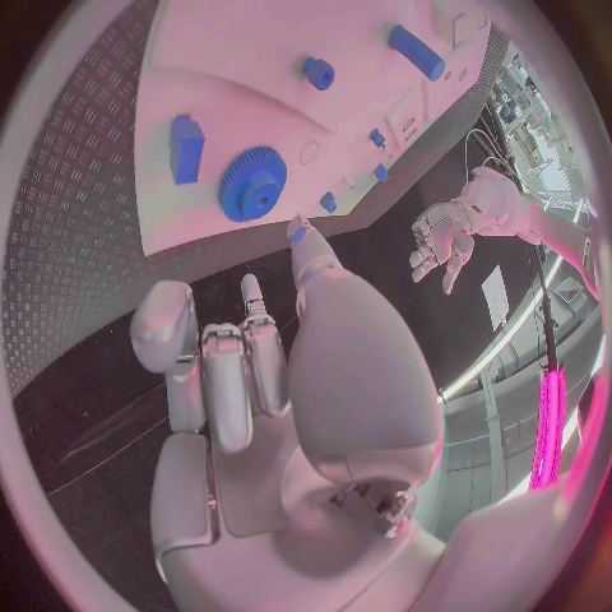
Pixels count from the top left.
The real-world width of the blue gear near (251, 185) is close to 56 mm.
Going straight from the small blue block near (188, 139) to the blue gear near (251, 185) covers 63 mm.
